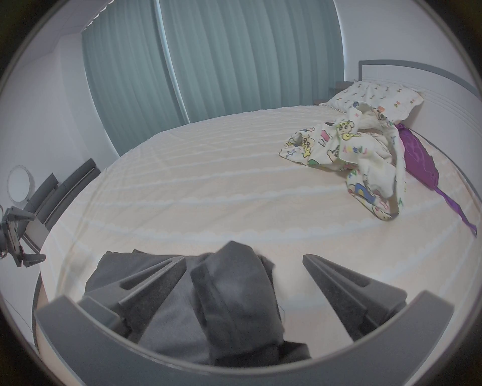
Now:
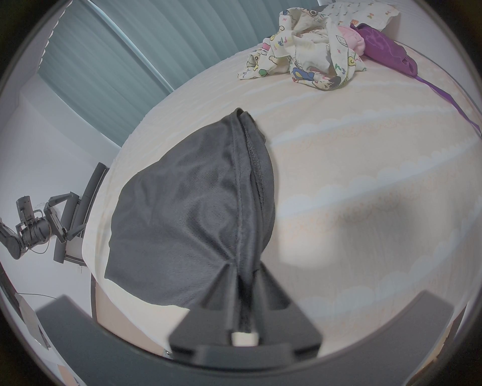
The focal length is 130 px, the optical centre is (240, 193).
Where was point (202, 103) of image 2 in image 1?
[233, 169]
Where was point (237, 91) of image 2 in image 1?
[283, 177]
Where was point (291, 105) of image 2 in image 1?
[355, 236]
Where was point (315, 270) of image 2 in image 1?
out of view
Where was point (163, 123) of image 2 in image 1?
[175, 166]
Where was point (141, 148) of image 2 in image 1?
[140, 185]
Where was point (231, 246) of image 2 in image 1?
out of view
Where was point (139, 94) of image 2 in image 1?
[156, 111]
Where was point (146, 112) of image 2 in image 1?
[155, 131]
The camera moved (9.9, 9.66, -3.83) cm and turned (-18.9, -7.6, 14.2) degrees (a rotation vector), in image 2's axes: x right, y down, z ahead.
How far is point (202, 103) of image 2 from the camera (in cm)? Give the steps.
In image 1: (233, 169)
Lens distortion: too large to triangulate
Estimated depth ≈ 30.4 cm
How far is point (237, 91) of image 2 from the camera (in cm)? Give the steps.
In image 1: (283, 177)
Lens distortion: too large to triangulate
Estimated depth ≈ 24.4 cm
